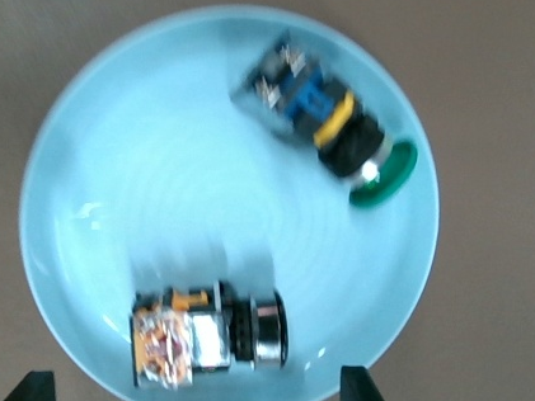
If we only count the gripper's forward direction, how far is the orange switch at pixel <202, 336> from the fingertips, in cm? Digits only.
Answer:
4.5
